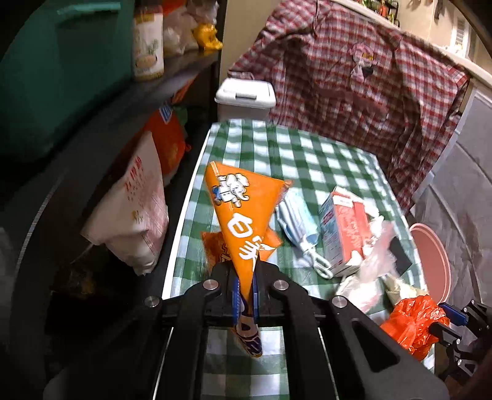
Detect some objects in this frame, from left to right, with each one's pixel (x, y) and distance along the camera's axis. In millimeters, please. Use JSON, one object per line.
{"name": "white plastic container", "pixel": [235, 98], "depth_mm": 517}
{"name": "blue face mask", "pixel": [292, 214], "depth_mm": 262}
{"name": "clear plastic bag", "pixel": [363, 289], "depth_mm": 164}

